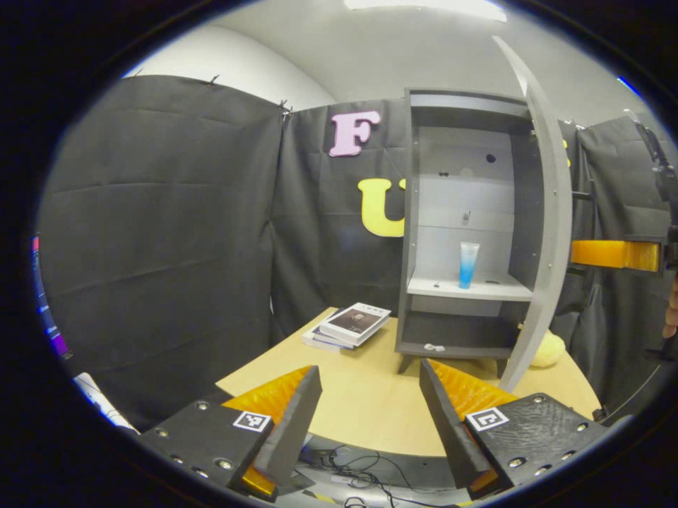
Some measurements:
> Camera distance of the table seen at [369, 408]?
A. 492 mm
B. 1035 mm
A
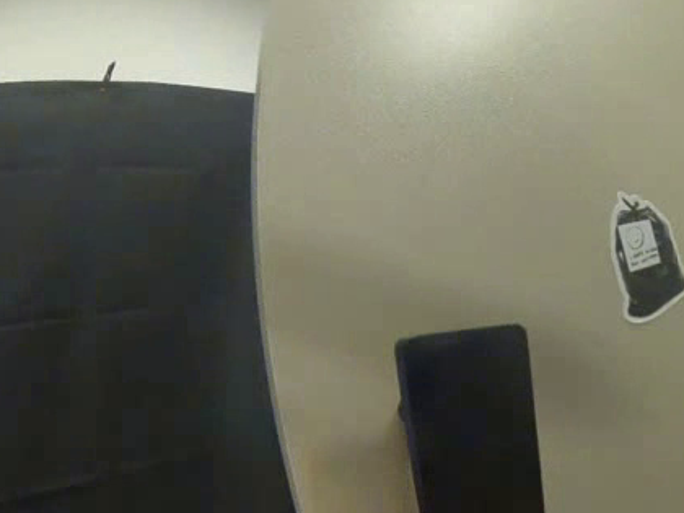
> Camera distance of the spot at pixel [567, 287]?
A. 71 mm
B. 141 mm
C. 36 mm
B
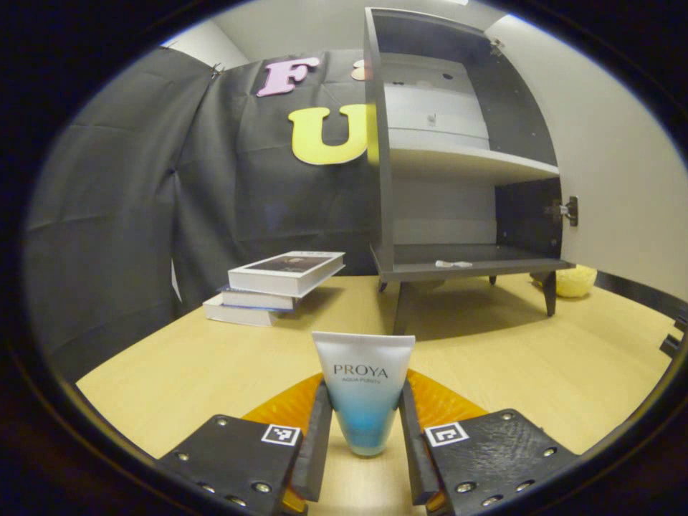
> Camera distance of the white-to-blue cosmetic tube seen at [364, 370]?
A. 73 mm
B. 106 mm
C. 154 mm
B
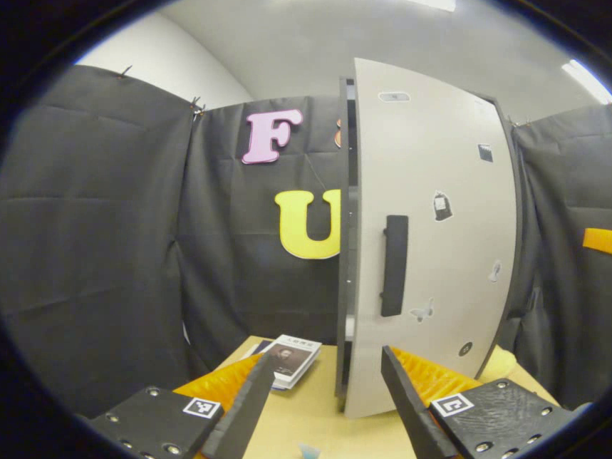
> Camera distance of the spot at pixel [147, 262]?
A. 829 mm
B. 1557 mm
A
